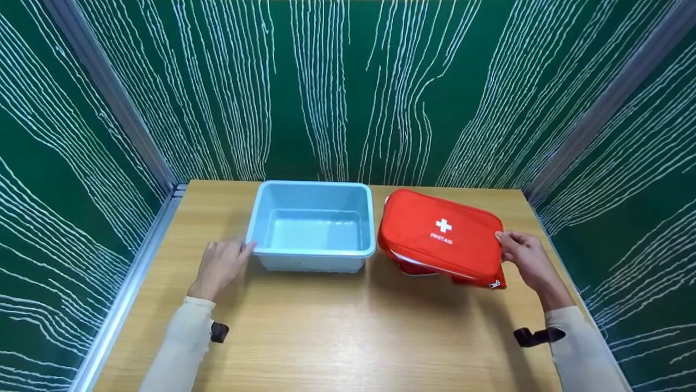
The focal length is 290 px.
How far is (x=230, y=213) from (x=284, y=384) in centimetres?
47.0

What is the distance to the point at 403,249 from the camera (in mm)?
570

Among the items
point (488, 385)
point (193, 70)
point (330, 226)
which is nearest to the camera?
point (488, 385)

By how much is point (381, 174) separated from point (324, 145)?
21.3 cm

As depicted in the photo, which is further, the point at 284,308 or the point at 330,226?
the point at 330,226

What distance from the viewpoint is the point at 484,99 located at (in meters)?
0.710

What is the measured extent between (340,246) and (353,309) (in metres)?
0.176

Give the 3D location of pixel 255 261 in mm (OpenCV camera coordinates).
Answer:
(-209, 167, 760)

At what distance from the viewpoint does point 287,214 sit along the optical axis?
2.739 ft

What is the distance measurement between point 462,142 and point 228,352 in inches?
31.34

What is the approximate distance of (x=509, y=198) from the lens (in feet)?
2.993

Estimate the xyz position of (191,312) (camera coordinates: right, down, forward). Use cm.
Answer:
(-24.0, 19.0, 48.1)

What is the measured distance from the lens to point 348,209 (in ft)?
2.665

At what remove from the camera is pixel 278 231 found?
32.14 inches

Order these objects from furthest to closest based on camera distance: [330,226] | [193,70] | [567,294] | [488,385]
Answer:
1. [330,226]
2. [193,70]
3. [488,385]
4. [567,294]

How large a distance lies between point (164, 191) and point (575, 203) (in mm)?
1245

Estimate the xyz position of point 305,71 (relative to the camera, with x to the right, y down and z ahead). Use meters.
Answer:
(-0.066, -0.291, 0.662)

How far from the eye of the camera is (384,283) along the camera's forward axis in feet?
2.408

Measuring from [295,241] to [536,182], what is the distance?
2.585 feet

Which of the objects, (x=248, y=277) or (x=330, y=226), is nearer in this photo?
(x=248, y=277)

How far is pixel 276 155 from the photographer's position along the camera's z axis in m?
0.865

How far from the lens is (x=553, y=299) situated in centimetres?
48.1
